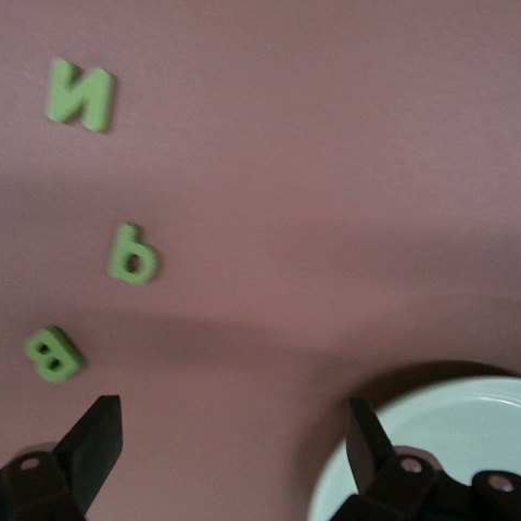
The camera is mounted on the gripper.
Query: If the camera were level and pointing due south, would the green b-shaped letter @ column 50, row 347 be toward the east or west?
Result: east
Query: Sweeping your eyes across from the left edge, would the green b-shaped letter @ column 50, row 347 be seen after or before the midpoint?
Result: before
